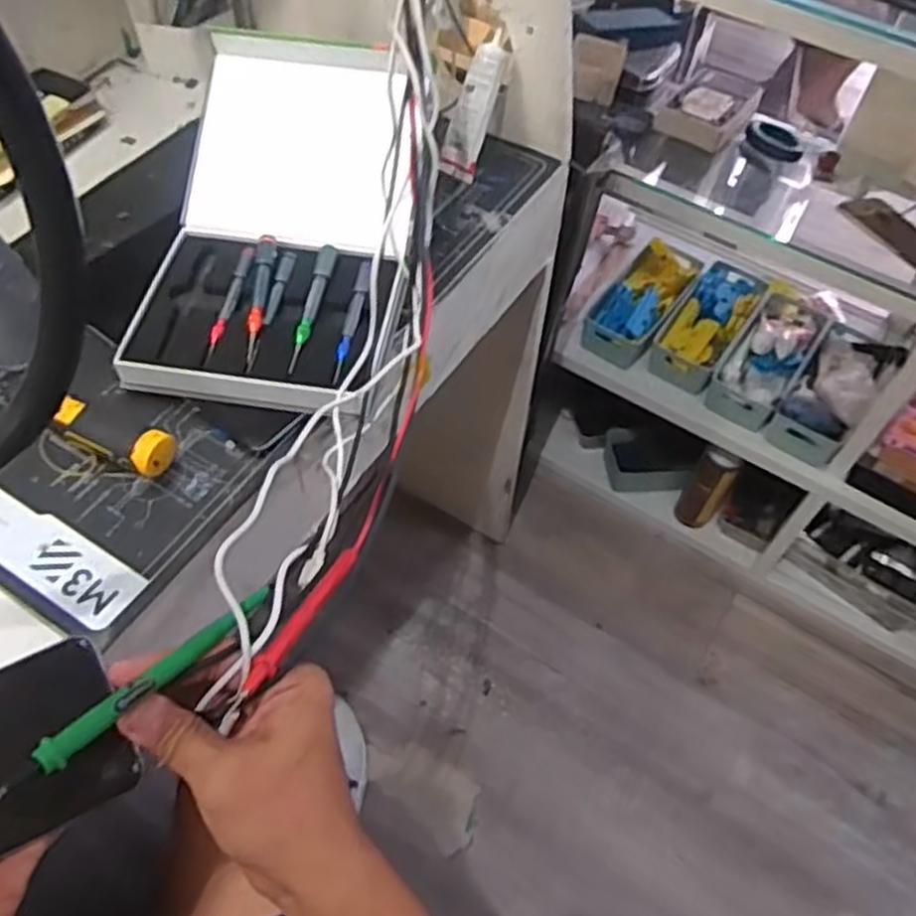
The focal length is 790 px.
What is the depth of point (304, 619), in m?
0.390
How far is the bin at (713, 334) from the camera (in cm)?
122.6
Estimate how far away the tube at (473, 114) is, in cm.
72.5
